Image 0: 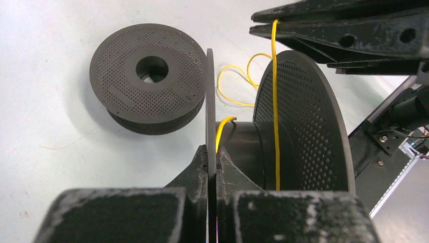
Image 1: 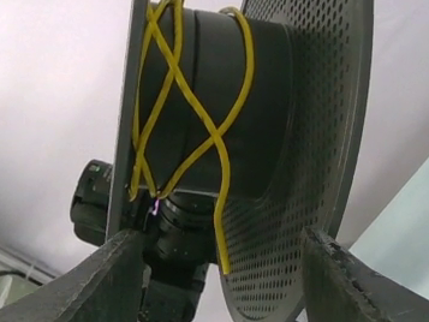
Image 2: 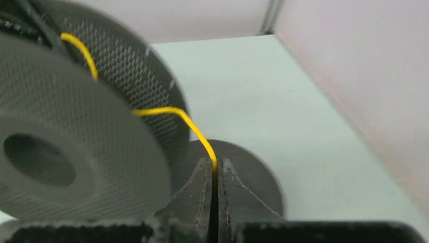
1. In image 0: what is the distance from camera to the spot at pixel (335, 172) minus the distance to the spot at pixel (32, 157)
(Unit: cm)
My estimate is -24.6cm.
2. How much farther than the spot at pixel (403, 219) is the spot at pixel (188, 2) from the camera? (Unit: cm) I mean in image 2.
That's about 22.8cm.
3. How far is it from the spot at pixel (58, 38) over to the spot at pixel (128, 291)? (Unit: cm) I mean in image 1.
Somewhere around 66.8cm.
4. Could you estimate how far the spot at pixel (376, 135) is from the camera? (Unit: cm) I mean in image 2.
About 63.7cm.
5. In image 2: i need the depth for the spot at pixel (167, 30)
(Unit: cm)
It's about 80.5cm away.
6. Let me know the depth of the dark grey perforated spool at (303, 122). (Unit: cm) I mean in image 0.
13.8cm from the camera.
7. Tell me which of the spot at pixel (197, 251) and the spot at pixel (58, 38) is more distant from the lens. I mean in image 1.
The spot at pixel (58, 38) is the farther one.
